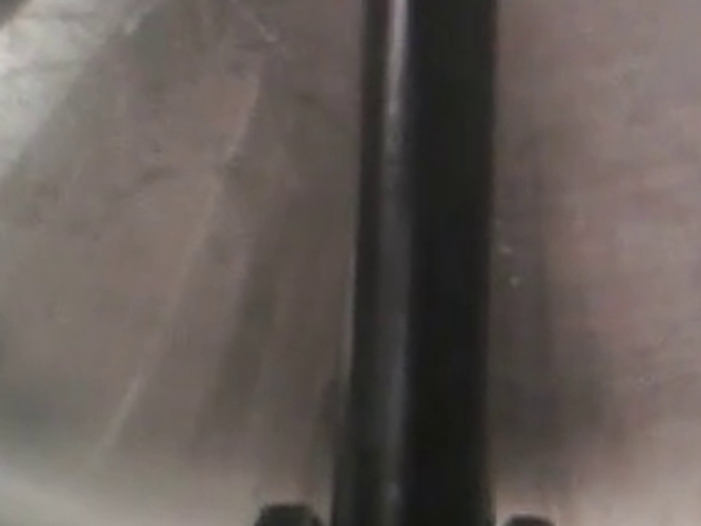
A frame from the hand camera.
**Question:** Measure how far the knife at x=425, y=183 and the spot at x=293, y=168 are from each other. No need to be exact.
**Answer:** 2 centimetres.

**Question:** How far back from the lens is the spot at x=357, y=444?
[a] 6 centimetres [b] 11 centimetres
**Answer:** b

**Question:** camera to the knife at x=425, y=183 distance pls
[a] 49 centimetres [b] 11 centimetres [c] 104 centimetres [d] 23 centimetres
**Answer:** b

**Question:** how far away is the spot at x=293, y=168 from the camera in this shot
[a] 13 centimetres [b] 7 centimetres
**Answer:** a

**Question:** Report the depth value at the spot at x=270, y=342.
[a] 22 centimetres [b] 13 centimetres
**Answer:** b

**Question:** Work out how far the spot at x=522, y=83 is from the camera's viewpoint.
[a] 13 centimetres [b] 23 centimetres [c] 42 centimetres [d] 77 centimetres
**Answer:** a

